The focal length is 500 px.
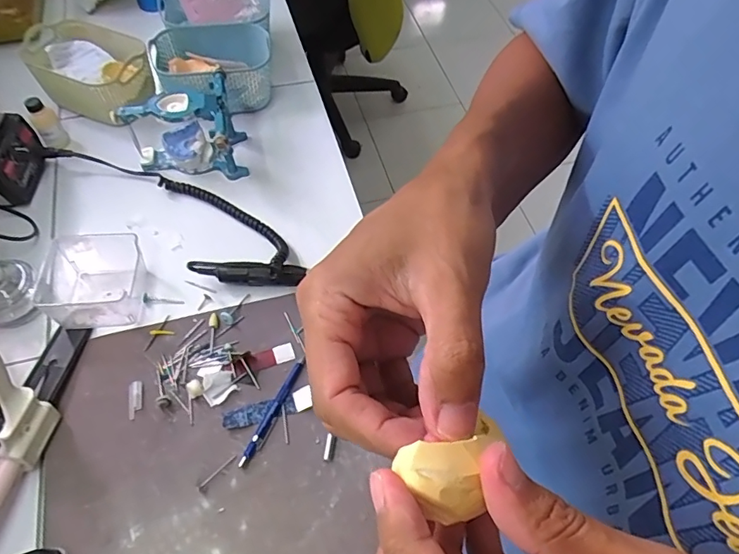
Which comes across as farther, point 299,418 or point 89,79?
point 89,79

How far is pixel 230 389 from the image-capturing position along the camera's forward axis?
0.54m

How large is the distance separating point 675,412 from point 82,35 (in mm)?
919

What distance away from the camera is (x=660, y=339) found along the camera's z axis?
201 millimetres

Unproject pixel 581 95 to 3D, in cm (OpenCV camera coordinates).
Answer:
(13.4, -11.5, 31.9)

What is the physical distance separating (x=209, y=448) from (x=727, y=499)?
0.45 m

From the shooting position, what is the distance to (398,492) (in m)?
0.14

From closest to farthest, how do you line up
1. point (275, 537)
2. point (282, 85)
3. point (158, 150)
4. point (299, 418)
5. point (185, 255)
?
point (275, 537) < point (299, 418) < point (185, 255) < point (158, 150) < point (282, 85)

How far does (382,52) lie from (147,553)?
1465 mm

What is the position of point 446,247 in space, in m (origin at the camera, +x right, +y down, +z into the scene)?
(0.028, -0.011, 0.184)

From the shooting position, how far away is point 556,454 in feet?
0.91

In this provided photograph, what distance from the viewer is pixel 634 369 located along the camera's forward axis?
217 mm

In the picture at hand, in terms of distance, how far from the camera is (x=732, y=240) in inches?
6.55

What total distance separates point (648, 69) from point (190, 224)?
563mm

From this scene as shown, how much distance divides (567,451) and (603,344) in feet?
0.24

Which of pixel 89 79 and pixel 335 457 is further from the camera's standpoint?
pixel 89 79

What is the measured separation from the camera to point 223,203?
66.1 centimetres

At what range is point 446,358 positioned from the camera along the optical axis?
163 millimetres

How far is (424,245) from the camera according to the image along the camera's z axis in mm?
188

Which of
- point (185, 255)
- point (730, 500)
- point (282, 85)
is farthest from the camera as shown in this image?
point (282, 85)

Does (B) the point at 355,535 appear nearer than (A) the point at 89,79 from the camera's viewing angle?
Yes

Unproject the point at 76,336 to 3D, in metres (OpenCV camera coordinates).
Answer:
(-0.335, 0.068, 0.559)

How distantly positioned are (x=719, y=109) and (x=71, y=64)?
850 mm
